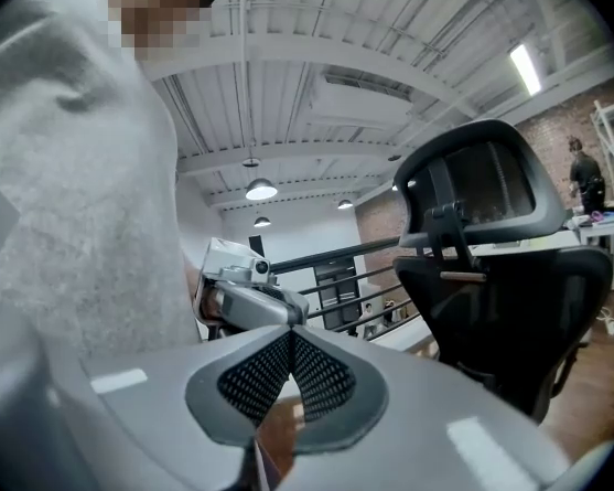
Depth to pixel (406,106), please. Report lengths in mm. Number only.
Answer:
1833
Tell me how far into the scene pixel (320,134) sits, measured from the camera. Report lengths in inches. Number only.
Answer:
109.7
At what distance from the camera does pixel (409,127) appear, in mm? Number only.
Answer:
2741
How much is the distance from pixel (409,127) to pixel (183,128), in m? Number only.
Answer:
4.063
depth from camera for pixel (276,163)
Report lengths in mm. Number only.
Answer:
3577
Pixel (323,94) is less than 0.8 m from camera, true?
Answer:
no
